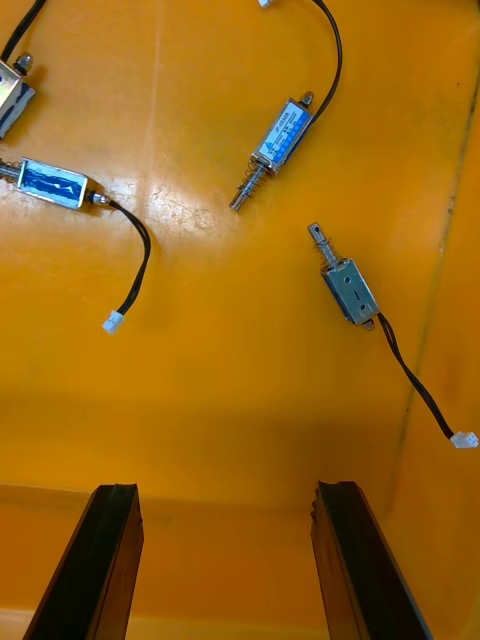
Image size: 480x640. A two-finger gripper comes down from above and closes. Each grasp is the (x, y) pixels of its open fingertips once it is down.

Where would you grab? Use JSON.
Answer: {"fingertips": [[233, 139], [298, 186]]}

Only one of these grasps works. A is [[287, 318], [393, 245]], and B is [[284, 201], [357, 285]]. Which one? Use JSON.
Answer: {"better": "A", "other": "finger_hits_object"}

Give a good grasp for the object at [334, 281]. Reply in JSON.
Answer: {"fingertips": [[302, 290], [366, 251]]}

